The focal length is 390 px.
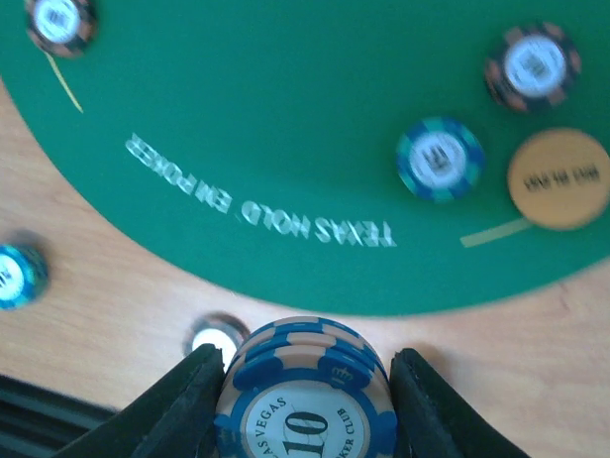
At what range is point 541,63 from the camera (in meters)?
0.187

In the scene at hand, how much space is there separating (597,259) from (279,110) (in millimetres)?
186

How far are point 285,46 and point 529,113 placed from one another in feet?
0.440

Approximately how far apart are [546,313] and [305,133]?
16.3 cm

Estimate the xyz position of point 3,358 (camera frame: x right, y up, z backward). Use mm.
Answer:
(-202, -87, -257)

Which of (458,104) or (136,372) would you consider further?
(136,372)

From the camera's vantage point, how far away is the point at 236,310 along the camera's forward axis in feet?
0.759

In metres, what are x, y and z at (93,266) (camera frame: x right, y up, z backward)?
(-0.133, -0.023, -0.243)

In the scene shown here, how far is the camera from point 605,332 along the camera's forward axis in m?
0.203

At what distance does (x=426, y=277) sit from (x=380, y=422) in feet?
0.474

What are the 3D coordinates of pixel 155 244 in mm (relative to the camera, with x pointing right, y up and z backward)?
(-90, -9, -234)

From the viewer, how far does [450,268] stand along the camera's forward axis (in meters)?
0.210

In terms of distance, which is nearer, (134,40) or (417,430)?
(417,430)

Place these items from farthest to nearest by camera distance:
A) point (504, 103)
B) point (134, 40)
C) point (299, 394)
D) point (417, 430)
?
point (134, 40)
point (504, 103)
point (299, 394)
point (417, 430)

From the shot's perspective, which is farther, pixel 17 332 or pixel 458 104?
pixel 17 332

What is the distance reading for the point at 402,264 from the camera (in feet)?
0.701

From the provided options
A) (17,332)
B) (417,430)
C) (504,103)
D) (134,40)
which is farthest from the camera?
(17,332)

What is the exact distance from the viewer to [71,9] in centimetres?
22.0

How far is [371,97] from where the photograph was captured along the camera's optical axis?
0.210 m

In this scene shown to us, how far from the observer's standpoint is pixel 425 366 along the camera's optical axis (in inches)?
2.95

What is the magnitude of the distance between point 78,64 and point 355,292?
0.700 ft

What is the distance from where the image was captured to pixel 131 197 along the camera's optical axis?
0.234 m
